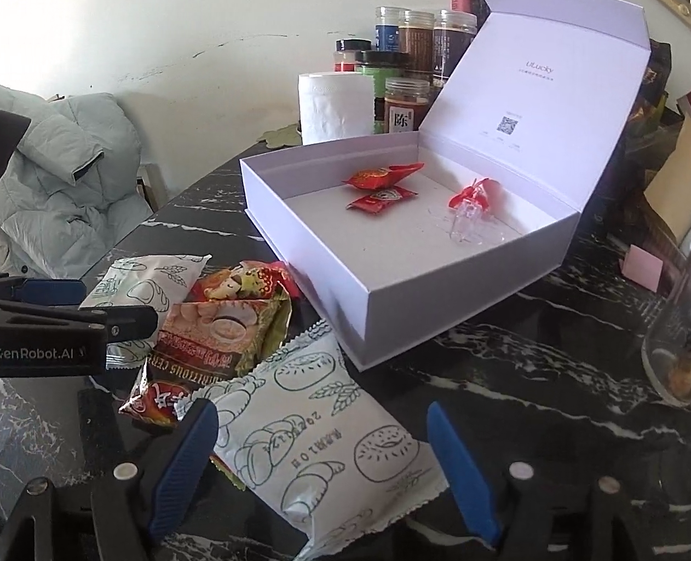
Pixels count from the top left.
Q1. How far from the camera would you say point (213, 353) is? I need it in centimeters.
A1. 15.5 centimeters

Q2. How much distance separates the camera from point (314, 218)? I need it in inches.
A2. 12.3 inches

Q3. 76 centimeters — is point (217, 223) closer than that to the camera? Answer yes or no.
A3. yes

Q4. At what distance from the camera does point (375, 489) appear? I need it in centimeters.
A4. 10.1 centimeters

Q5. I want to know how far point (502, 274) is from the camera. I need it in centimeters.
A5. 20.9 centimeters

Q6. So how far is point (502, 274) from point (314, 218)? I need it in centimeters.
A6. 17.8 centimeters

